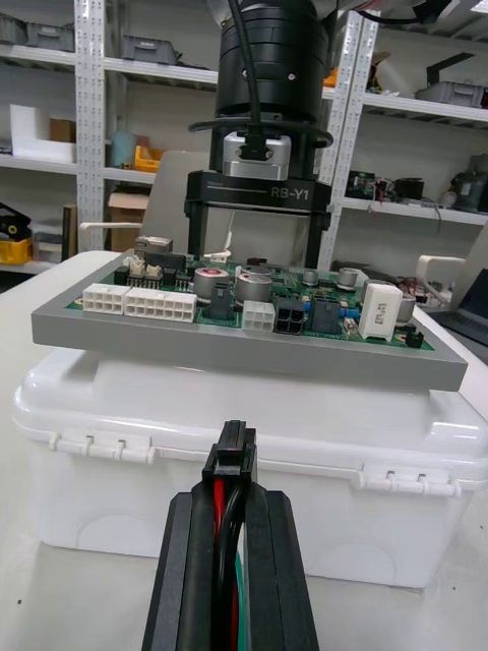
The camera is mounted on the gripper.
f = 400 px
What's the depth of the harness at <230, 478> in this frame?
105 mm.
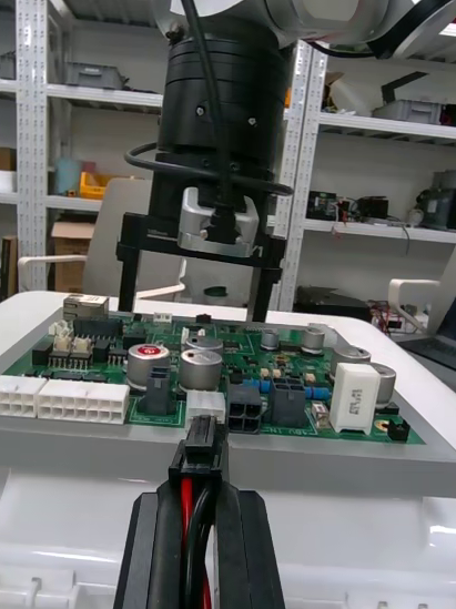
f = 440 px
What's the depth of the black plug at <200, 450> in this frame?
112 mm.
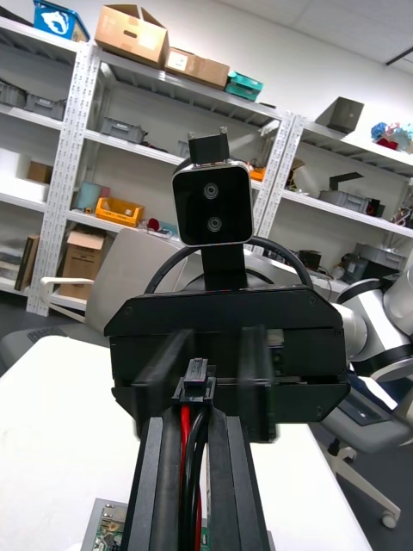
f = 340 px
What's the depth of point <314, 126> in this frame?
2308 mm.
